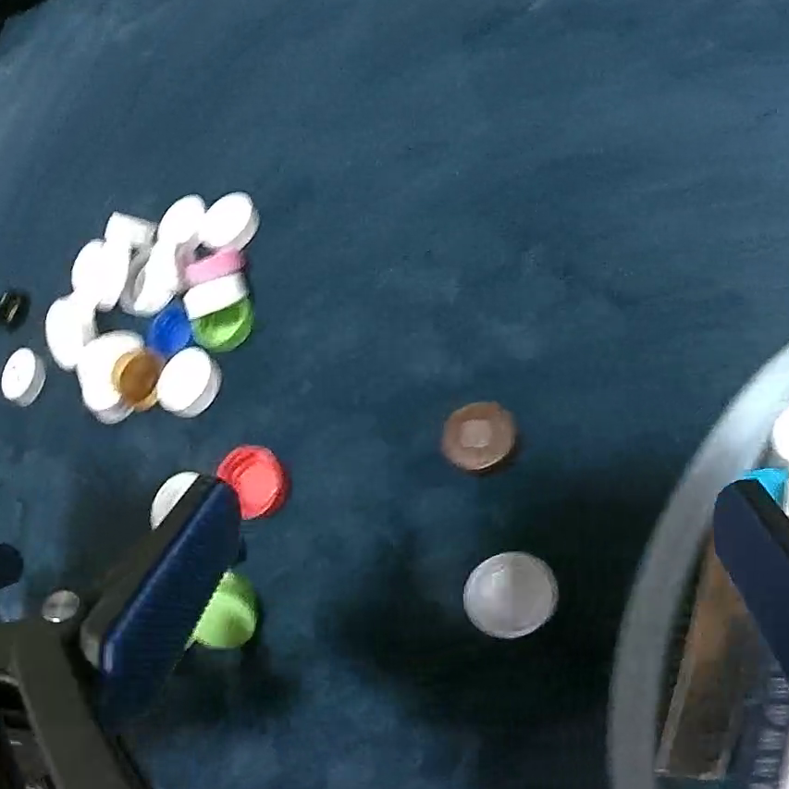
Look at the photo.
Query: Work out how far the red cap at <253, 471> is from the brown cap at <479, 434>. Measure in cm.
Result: 9.1 cm.
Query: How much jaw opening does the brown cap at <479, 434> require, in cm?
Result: 2.7 cm.
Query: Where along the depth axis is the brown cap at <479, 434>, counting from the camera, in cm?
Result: 20.6 cm.
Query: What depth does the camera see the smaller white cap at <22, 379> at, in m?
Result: 0.240 m.
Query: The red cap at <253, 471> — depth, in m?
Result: 0.211 m.
